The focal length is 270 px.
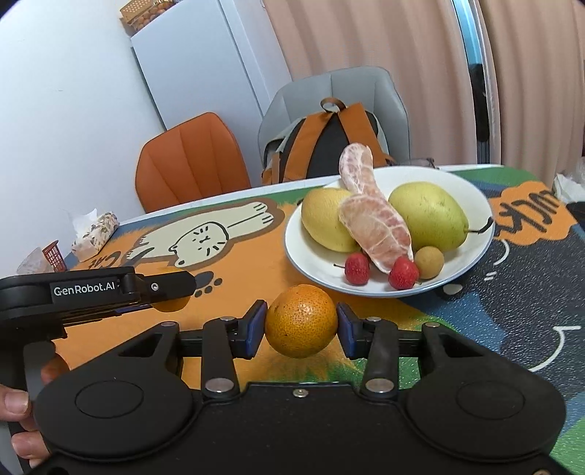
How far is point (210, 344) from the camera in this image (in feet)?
0.25

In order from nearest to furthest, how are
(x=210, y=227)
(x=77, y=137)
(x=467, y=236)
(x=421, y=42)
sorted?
(x=467, y=236) → (x=210, y=227) → (x=77, y=137) → (x=421, y=42)

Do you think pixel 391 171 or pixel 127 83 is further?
pixel 127 83

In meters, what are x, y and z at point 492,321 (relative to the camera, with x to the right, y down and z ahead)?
(0.149, 0.062, 0.166)

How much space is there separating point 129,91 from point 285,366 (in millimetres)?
1297

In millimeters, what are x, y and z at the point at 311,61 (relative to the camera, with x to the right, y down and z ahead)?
(58, -946, 1216)

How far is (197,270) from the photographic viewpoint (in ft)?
1.13

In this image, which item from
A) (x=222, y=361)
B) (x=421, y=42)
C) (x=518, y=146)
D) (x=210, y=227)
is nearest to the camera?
(x=222, y=361)

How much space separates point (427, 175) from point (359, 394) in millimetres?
299

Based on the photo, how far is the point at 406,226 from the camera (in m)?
0.21

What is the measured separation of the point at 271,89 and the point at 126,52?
2.494 ft

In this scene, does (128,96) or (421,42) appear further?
(421,42)

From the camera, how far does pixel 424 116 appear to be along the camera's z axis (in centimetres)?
123.4

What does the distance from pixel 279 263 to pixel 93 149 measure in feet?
3.21

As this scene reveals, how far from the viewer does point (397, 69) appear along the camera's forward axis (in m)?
1.12

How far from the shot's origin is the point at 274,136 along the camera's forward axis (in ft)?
2.64

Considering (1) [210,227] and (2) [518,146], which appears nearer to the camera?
(1) [210,227]

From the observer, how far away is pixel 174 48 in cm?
85.2

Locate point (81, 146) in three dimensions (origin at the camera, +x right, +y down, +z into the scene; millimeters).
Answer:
(-817, -352, 725)

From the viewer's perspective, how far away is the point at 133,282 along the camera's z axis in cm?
12.1

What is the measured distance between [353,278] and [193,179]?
3.366 ft

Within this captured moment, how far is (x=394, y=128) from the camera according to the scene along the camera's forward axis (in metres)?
0.61

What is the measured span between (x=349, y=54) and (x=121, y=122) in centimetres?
113.4
